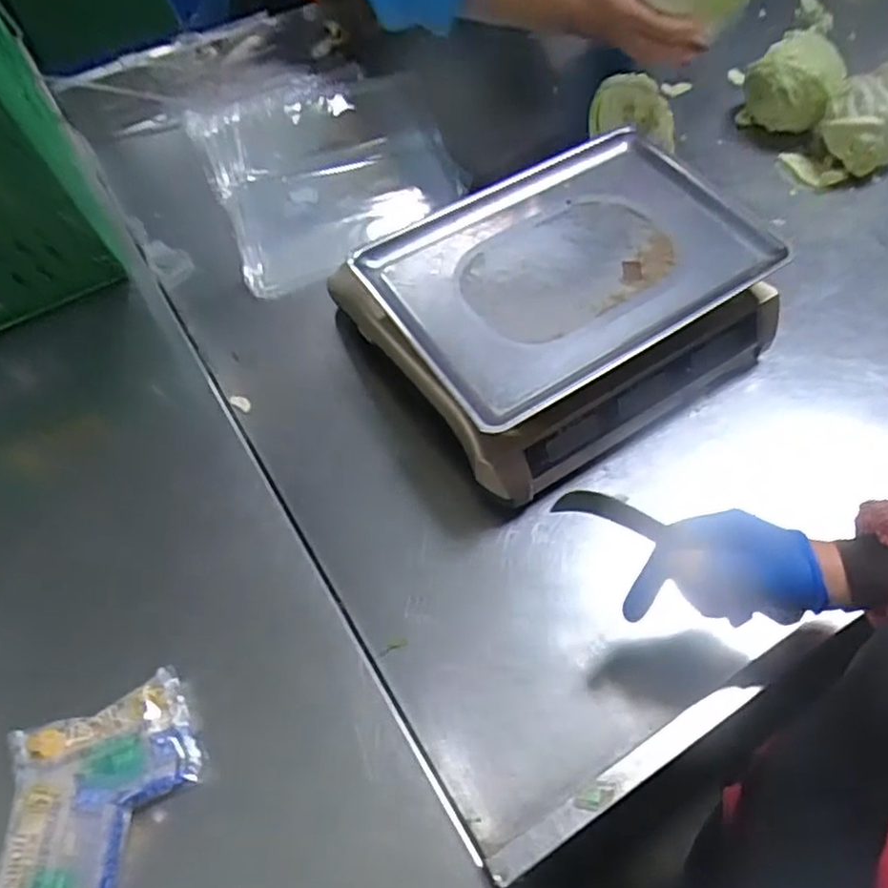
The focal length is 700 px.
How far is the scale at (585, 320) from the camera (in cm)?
67.8
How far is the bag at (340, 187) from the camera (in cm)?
89.6
